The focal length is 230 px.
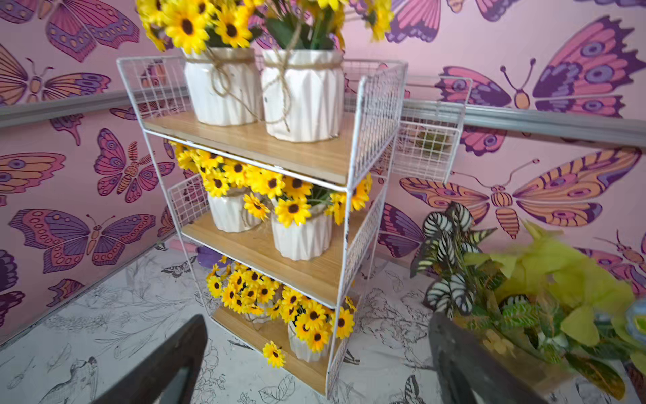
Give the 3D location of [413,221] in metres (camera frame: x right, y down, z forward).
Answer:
(0.258, 0.057, 0.609)

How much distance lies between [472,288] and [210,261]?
24.04 inches

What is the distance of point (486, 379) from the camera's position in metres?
0.065

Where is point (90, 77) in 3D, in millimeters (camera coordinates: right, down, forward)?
(-543, -270, 541)

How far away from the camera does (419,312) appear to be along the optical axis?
533 mm

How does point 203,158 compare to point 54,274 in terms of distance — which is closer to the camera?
point 203,158

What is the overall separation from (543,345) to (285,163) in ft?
1.281

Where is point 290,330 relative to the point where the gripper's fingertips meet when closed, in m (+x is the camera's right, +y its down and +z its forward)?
(-0.050, 0.180, 0.328)

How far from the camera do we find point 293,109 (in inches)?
8.83

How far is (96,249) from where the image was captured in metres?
0.637

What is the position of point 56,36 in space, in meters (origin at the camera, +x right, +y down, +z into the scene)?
(-0.555, -0.321, 0.480)

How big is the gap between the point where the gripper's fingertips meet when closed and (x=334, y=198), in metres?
0.153

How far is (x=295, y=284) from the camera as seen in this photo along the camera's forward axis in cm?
29.1

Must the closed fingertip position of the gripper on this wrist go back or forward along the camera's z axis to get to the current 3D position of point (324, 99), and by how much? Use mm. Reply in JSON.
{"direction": "forward", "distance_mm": 130}

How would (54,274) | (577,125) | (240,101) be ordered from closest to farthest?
1. (240,101)
2. (577,125)
3. (54,274)

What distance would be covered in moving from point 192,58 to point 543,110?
1.822 feet

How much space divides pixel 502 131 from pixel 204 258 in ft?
2.498

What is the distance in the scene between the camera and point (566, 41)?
35.2 centimetres

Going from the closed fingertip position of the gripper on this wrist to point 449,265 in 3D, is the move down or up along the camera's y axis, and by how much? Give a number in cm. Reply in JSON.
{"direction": "down", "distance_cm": 4.4}

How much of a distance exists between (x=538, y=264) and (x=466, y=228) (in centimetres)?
10.7

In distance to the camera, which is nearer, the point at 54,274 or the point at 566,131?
the point at 566,131

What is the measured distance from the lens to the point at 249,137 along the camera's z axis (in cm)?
25.3

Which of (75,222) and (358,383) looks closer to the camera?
(358,383)

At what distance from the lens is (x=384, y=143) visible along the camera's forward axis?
0.265 meters

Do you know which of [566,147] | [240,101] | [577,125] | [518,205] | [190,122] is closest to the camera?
[240,101]

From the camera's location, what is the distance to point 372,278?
61.0 centimetres
